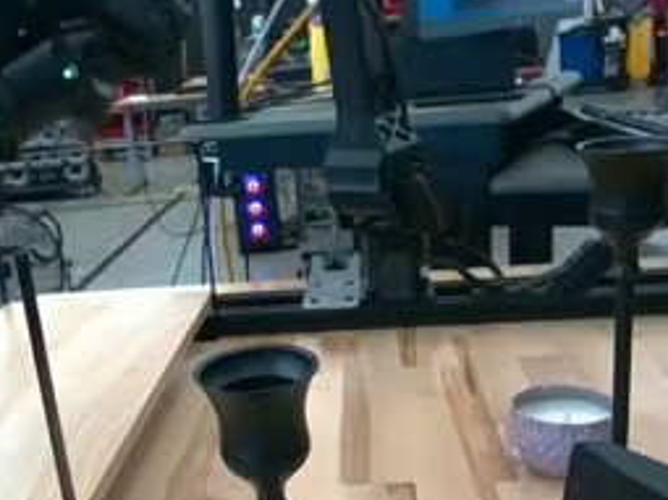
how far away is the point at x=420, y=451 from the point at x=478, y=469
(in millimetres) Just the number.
46

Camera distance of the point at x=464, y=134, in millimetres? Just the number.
1220

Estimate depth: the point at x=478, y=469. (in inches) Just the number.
23.3

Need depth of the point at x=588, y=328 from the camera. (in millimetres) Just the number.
863

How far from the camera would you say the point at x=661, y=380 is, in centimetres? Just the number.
72.8

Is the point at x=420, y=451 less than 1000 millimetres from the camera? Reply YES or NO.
YES.

